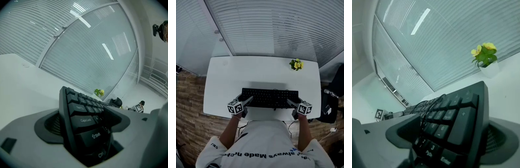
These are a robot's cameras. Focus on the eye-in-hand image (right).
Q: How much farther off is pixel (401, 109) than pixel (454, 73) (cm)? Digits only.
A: 150.3
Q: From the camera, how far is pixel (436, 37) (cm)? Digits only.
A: 44.4
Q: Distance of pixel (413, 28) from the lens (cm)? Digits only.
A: 47.6
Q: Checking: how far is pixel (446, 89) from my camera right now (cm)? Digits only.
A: 57.0
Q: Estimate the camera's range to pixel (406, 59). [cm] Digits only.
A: 72.9
